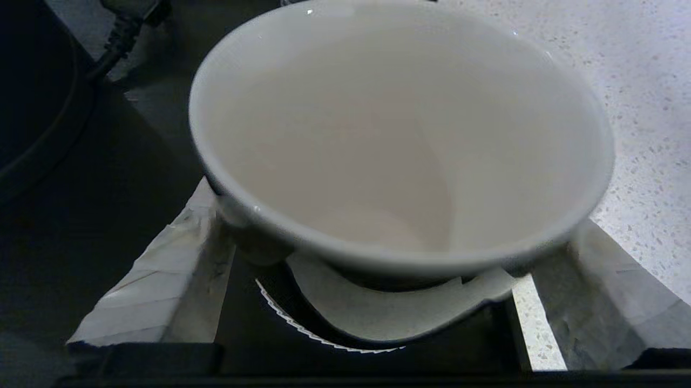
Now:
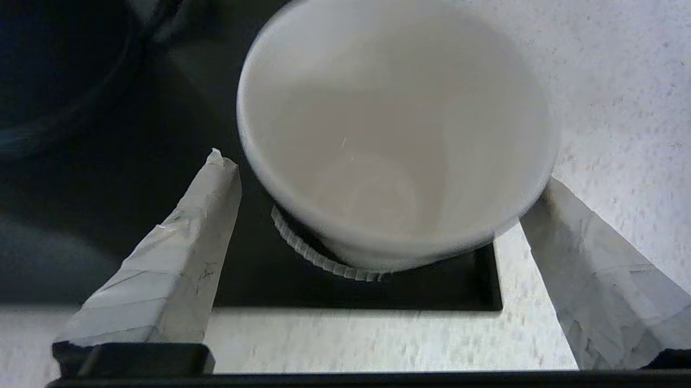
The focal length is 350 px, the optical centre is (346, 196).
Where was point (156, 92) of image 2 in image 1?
[112, 141]
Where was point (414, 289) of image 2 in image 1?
[430, 354]
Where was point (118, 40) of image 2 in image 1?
[61, 84]
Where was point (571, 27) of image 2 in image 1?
[561, 44]
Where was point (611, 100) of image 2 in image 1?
[611, 119]
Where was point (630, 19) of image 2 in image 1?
[617, 33]
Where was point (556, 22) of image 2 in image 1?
[546, 39]
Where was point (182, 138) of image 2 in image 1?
[145, 195]
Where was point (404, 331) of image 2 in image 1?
out of view
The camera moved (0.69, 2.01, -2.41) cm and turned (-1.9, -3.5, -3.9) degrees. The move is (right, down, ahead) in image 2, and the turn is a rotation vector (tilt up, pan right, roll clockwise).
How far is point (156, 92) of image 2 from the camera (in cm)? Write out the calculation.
In image 1: (112, 141)
Lens distortion: small
With the camera's turn undone = (112, 141) rotated by (1.9, 3.5, 3.9) degrees = (145, 117)
Parallax in y = 117 - 92 = 25 px
Pixels from centre = 117 - 196 = -79 px
Depth = (focal length · move down - pixels from centre · move ahead) / parallax = (350 · 2.01 - (-79) · (-2.41)) / 25 = (703.5 - 190.39) / 25 = 513.11 / 25 = 20.5 cm
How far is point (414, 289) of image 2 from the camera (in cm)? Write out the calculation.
In image 1: (430, 354)
Lens distortion: small
With the camera's turn undone = (430, 354) rotated by (1.9, 3.5, 3.9) degrees = (441, 349)
Parallax in y = 349 - 289 = 60 px
Pixels from centre = 349 - 196 = 153 px
Depth = (focal length · move down - pixels from centre · move ahead) / parallax = (350 · 2.01 - 153 · (-2.41)) / 60 = (703.5 - (-368.73)) / 60 = 1072.23 / 60 = 17.9 cm
